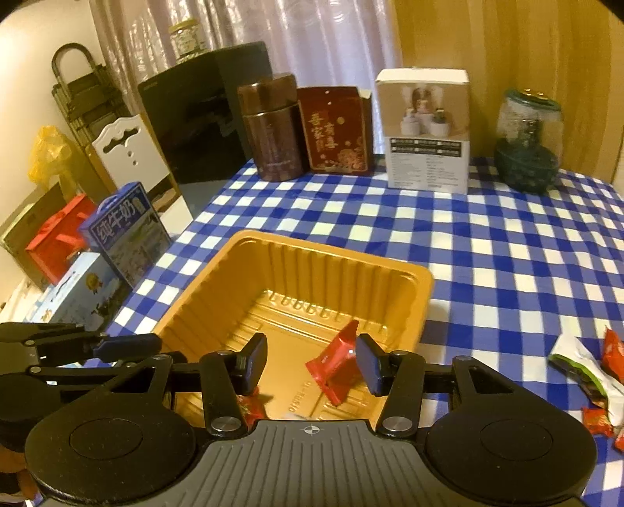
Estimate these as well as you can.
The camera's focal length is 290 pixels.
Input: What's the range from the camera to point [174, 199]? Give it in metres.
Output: The depth is 1.483 m.
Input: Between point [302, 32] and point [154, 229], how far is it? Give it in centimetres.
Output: Best guess: 109.9 cm.
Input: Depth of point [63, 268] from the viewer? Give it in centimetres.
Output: Approximately 77.9 cm.
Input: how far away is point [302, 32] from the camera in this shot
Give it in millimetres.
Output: 1030 mm, roughly.
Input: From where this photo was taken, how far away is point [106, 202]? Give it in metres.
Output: Point [106, 202] sits about 0.686 m away.
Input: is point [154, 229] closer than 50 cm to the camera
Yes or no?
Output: No
